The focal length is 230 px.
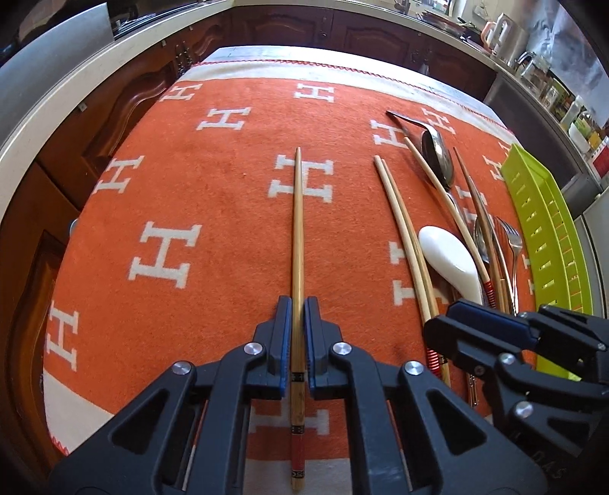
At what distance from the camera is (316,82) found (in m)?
0.260

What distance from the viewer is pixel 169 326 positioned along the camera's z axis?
117 millimetres

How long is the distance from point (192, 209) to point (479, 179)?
11.50 inches

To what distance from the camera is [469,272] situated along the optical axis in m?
0.127

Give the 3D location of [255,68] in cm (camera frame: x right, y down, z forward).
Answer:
(-6.3, -25.2, 27.5)

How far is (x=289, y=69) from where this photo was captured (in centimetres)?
27.6

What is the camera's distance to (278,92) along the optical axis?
0.238 m

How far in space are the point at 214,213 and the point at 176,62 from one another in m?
0.460

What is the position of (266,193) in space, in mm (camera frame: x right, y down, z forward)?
(-23, -33, 166)

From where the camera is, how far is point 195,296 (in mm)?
127

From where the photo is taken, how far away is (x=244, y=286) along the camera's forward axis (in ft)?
0.437

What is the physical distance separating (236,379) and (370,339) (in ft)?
0.290

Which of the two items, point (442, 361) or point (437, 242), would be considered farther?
point (437, 242)

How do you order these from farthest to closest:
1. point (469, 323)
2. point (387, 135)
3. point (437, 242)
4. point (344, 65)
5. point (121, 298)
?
point (344, 65), point (387, 135), point (437, 242), point (121, 298), point (469, 323)

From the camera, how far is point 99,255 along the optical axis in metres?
0.130

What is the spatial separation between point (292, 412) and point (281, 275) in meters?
0.079

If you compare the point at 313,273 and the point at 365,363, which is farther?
the point at 313,273

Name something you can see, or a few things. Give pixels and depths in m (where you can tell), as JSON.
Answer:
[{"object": "green tray", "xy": [540, 227]}, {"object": "single chopstick", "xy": [298, 227], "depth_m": 0.151}, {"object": "orange blanket", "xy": [213, 182], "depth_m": 0.167}]
